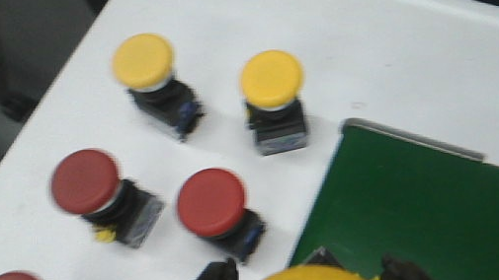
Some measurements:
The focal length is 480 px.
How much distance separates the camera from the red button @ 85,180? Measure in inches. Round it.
10
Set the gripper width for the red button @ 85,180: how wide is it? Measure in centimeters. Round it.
4
